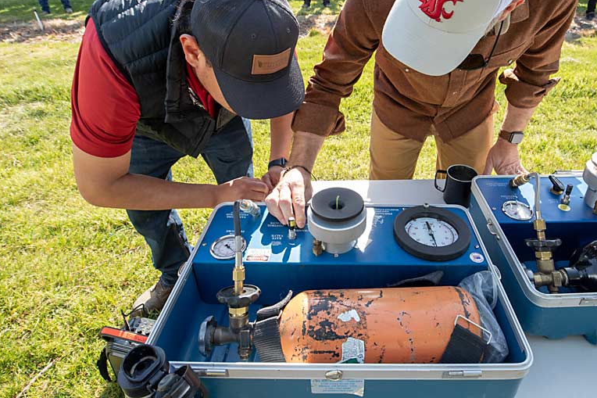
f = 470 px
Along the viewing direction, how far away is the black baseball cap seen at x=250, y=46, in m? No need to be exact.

0.91m

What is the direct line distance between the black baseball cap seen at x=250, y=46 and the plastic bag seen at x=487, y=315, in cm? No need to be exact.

65cm

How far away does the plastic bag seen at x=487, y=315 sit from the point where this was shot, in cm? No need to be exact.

83cm

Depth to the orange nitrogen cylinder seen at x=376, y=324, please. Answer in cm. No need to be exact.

79cm

